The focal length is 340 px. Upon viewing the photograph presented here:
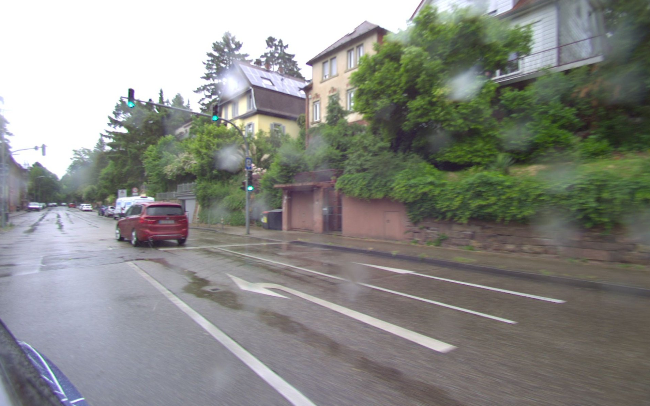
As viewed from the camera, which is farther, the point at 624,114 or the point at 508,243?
the point at 624,114

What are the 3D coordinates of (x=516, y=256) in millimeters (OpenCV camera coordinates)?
(5237, 1423, 9417)

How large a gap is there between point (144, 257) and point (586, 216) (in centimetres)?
1228

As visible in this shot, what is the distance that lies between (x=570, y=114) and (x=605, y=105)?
3.33 feet

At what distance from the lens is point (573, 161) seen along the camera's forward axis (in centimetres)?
1177

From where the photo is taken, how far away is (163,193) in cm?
3992

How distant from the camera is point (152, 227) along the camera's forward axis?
1137 cm

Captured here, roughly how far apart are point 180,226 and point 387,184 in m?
7.63

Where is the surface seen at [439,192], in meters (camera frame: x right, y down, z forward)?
(3.72, -0.32, 11.10)

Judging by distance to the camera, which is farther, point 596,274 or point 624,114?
point 624,114

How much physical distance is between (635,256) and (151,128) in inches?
2054

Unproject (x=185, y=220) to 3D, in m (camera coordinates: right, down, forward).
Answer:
(-5.01, 0.63, 12.15)

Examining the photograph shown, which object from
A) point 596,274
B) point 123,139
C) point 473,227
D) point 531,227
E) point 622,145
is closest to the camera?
point 596,274

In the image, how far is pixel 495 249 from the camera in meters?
10.1

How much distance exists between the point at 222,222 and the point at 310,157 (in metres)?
6.93

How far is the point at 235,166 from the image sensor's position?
2979 cm

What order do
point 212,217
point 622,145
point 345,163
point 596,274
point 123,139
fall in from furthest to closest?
point 123,139 > point 212,217 > point 345,163 > point 622,145 > point 596,274

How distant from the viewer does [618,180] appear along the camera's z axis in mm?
7906

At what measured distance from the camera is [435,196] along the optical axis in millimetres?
11267

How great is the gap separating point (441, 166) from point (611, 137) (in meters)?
5.81

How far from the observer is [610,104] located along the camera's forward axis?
11.9 meters

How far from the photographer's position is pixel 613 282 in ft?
26.3

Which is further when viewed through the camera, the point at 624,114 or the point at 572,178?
the point at 624,114
